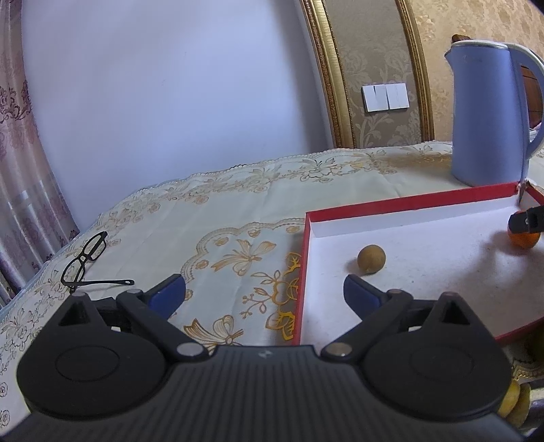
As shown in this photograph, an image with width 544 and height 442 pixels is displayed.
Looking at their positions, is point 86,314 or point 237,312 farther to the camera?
point 237,312

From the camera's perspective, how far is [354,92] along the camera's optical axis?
66.4cm

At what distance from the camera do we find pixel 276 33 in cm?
69.2

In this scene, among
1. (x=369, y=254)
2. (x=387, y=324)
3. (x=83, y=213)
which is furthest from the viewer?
(x=83, y=213)

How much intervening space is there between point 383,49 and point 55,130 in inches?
52.36

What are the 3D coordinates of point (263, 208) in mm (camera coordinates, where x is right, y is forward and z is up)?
(-1, 377, 12)

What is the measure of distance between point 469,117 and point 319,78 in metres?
0.523

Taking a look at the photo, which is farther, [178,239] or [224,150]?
[224,150]

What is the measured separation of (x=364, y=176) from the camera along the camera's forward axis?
390 mm

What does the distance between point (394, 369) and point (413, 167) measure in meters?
0.423

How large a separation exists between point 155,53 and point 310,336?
96.7 cm

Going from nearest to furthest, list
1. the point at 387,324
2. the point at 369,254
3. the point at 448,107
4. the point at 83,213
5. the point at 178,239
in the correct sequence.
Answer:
the point at 387,324 → the point at 369,254 → the point at 178,239 → the point at 448,107 → the point at 83,213

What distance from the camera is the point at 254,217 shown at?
0.360m

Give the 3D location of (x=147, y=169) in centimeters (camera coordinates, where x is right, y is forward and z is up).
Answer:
(-43.6, 86.8, 17.4)

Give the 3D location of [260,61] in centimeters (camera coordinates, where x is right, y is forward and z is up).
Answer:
(-1.3, 73.5, 51.7)

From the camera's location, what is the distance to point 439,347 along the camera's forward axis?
0.052 meters

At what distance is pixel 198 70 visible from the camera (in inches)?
29.47

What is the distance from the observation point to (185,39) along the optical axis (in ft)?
2.296

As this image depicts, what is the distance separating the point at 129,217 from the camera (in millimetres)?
501

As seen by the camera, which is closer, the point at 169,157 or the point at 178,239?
the point at 178,239

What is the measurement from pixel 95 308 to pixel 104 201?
1044mm

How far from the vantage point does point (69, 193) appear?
90.2 centimetres

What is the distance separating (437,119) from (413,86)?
0.675 ft
